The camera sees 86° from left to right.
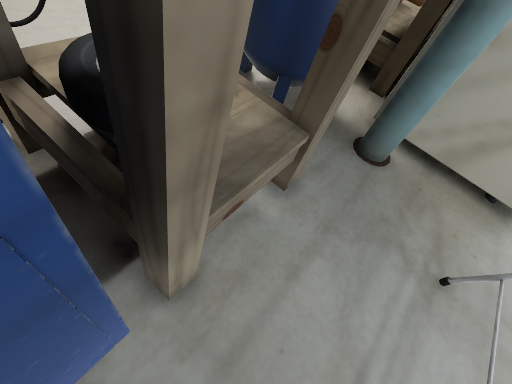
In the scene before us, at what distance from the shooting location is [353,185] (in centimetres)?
82.5

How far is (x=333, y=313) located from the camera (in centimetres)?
57.9

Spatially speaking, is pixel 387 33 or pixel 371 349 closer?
pixel 371 349

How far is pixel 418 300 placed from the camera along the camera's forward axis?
647mm

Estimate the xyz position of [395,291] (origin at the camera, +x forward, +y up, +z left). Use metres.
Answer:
(0.647, -0.234, -0.329)

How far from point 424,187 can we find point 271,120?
62.4cm

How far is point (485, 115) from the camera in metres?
0.80

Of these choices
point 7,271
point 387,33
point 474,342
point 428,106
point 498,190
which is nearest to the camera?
point 7,271

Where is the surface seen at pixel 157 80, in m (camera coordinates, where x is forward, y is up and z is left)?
(0.161, 0.065, 0.058)

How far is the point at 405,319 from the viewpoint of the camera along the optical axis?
0.61m

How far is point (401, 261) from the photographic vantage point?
2.304 ft

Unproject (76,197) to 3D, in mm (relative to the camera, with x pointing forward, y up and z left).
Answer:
(592, -12, 387)

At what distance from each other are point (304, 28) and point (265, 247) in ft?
1.77

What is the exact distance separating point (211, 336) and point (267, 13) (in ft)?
2.43

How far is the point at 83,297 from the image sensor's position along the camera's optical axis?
0.670 feet

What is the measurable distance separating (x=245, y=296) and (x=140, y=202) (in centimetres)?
33.8

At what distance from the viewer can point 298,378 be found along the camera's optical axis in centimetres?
49.3

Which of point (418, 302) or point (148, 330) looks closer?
point (148, 330)

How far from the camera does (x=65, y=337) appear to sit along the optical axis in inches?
8.82

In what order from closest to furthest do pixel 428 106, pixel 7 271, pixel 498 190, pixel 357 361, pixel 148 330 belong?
pixel 7 271 < pixel 148 330 < pixel 357 361 < pixel 428 106 < pixel 498 190

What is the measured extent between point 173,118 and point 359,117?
3.322ft

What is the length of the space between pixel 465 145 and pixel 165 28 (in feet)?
3.37

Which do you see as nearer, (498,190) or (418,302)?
(418,302)
